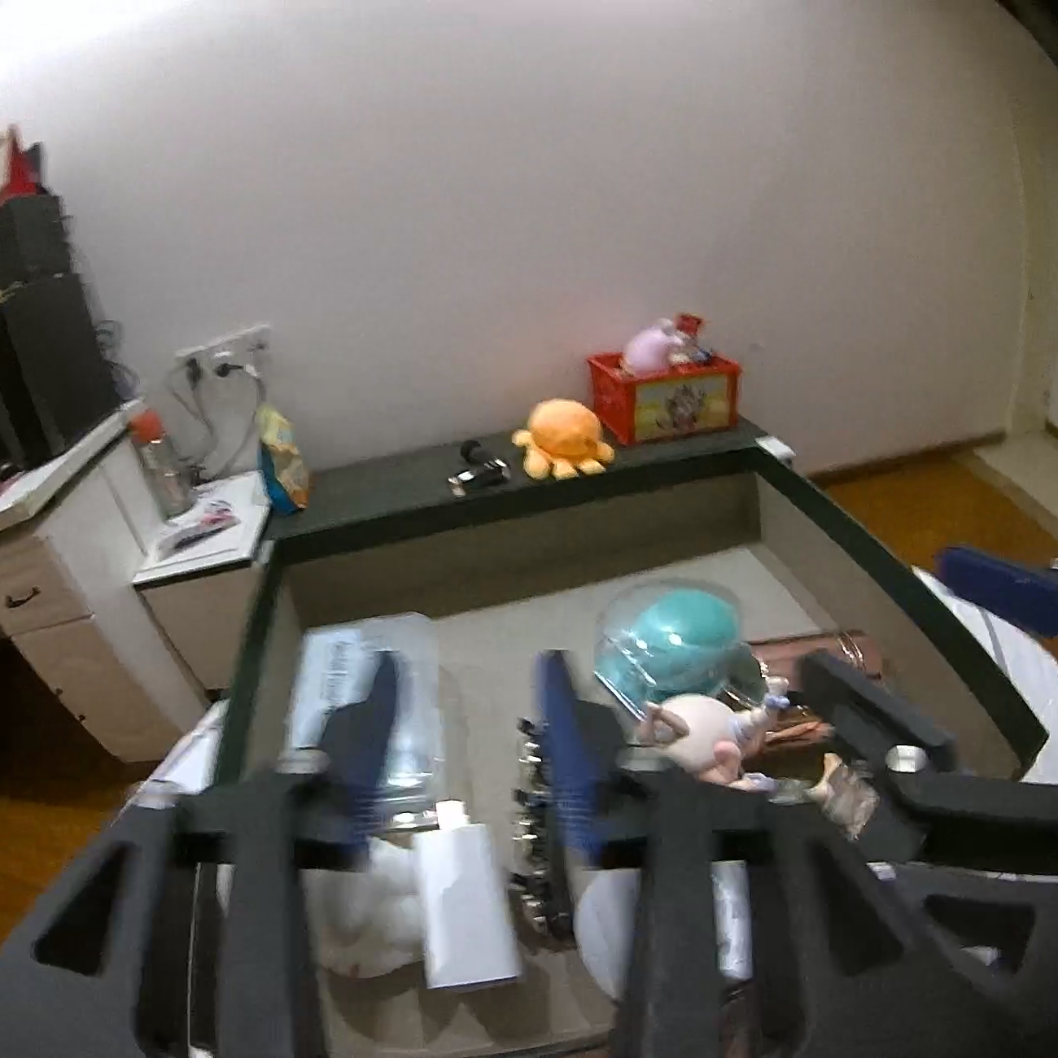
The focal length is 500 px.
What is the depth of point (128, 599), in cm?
85.9
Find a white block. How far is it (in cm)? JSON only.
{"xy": [466, 888], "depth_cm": 11.0}
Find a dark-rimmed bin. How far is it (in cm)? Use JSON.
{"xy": [877, 562], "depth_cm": 16.6}
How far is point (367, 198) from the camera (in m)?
0.892
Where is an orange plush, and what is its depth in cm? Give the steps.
Position in the image: (564, 436)
Opposite edges: (522, 455), (600, 426)
Apparent size = √((600 − 522)² + (455 − 426)²) = 83 px
True size ≈ 17.0 cm
Distance from the camera = focal length × true size / apparent size = 500 × 17.0 / 83 = 102.4 cm
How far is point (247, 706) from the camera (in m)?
0.172
